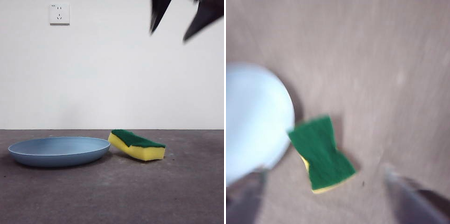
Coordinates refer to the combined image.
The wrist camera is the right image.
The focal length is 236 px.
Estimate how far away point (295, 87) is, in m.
0.414
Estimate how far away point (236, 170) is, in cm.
37.0
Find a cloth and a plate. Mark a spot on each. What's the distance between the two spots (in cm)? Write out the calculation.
Cloth: at (322, 153), depth ≈ 33.0 cm
Plate: at (231, 123), depth ≈ 39.7 cm
Offset in the image plane ≈ 16.0 cm
Depth offset = 39.7 − 33.0 = 6.7 cm
Straight-line distance = √(offset in the image plane² + depth offset²) = √(16.0² + 6.7²) = 17.3 cm
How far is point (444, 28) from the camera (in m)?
0.421
